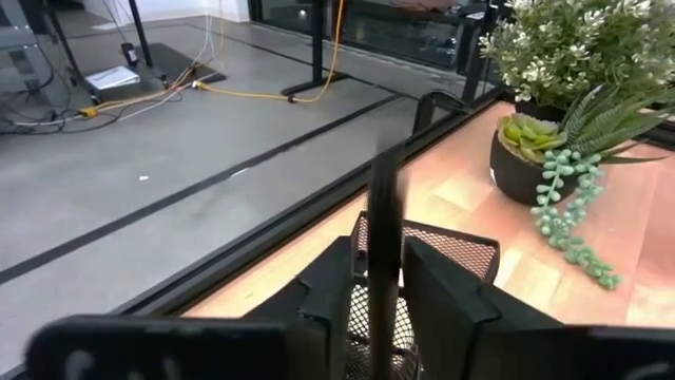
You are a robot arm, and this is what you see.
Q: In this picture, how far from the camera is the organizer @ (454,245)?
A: Its depth is about 25.1 centimeters.
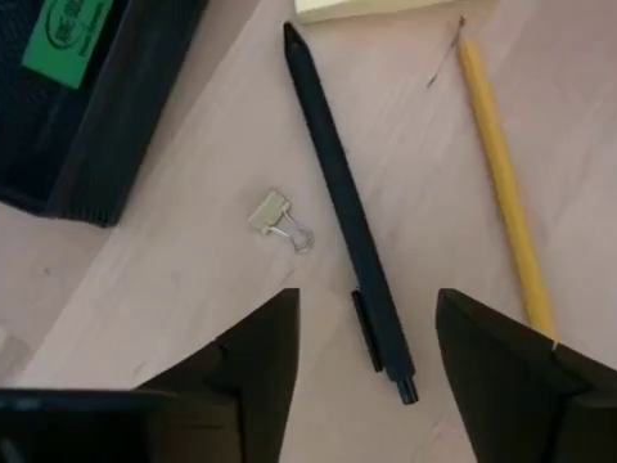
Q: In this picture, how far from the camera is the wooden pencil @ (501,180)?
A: Its depth is about 14.7 centimeters.
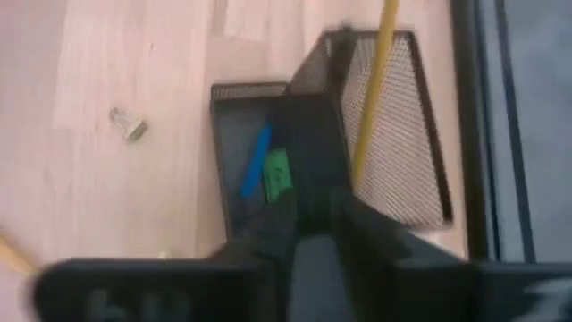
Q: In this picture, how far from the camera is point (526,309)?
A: Its depth is about 3.5 centimeters.
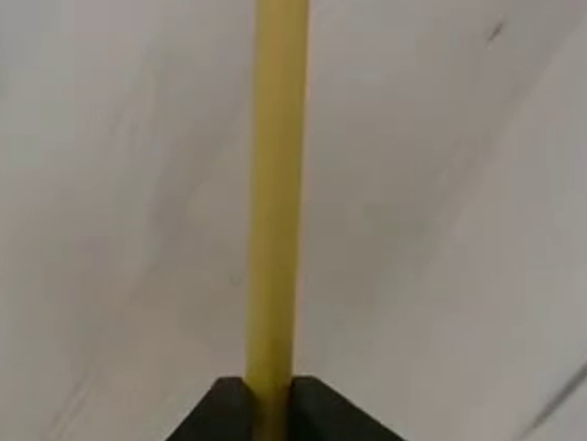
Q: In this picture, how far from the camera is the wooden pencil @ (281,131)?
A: Its depth is about 9.1 centimeters.
